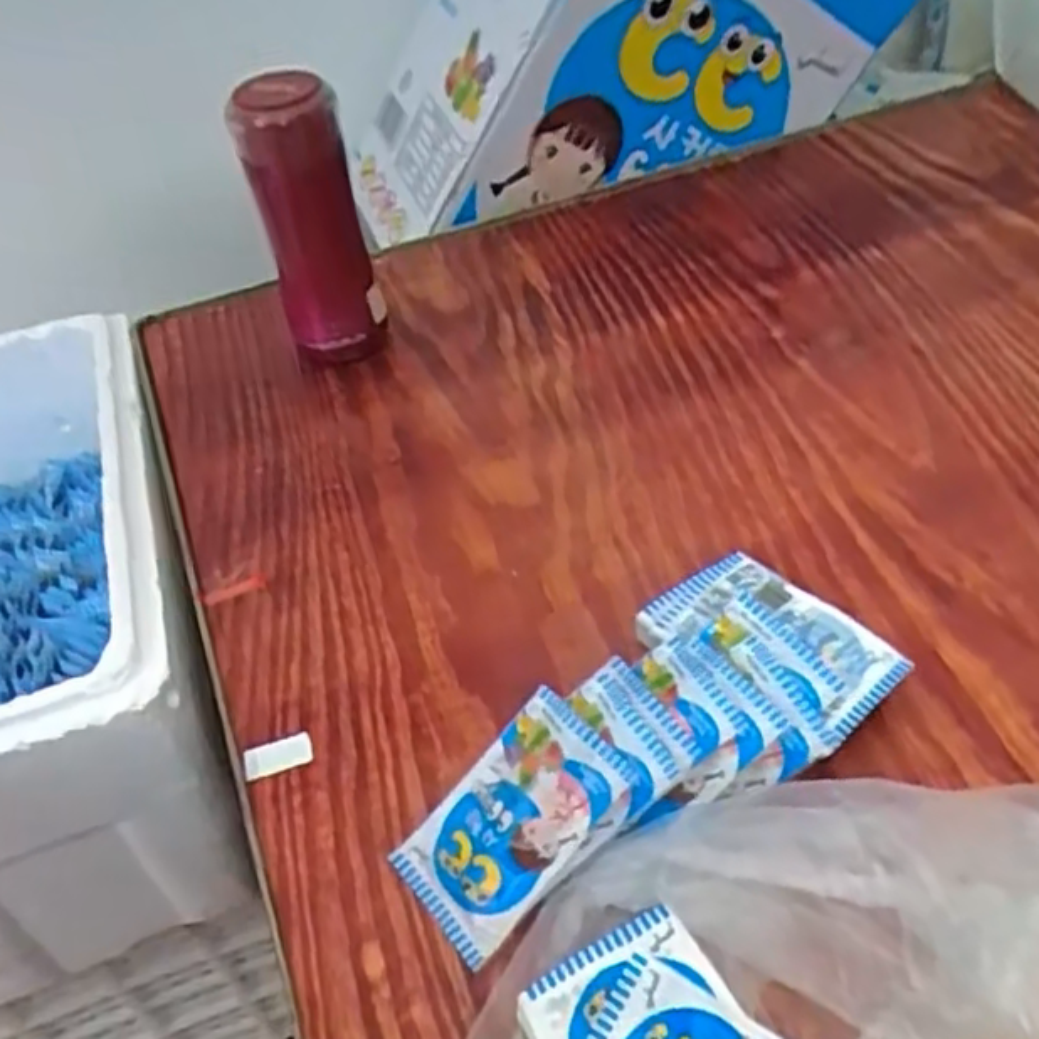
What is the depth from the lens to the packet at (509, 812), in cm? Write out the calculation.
Edge pixels: (596, 732), (431, 917)
Physical size across the view ≈ 10.6 cm
Size in pixels = sqrt((596 - 431)^2 + (917 - 732)^2) = 248 px
Focal length ≈ 1000 px
Depth = focal length * physical size / size in pixels = 1000 * 10.6 / 248 = 42.7 cm
